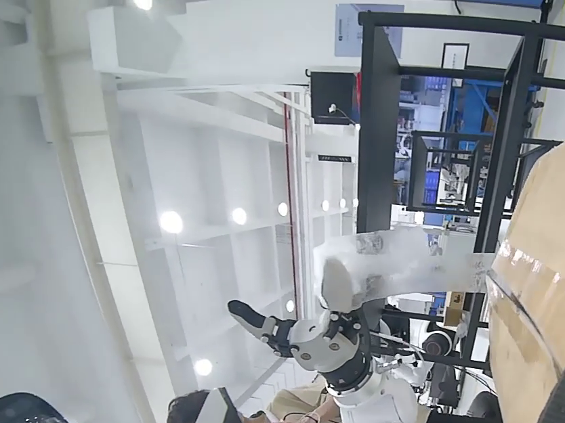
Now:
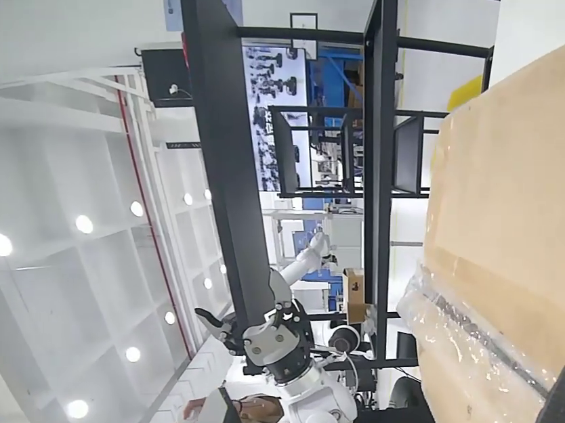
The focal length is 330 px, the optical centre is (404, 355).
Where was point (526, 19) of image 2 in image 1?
out of view
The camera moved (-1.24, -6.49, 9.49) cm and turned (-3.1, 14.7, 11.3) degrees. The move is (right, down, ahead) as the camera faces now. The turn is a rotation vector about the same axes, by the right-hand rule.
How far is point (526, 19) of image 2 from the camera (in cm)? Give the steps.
Match in image 1: out of view, so can't triangulate
Estimated depth ≈ 38.7 cm
